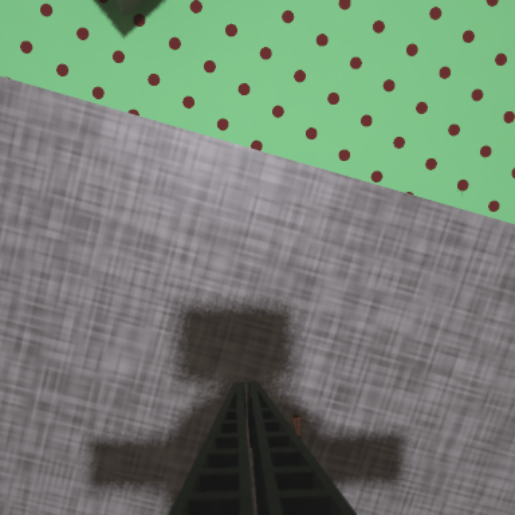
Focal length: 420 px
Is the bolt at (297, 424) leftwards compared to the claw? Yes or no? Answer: no
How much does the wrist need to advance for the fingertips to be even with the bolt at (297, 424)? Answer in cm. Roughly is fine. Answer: 5cm
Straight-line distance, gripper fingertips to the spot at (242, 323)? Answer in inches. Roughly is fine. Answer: 2in
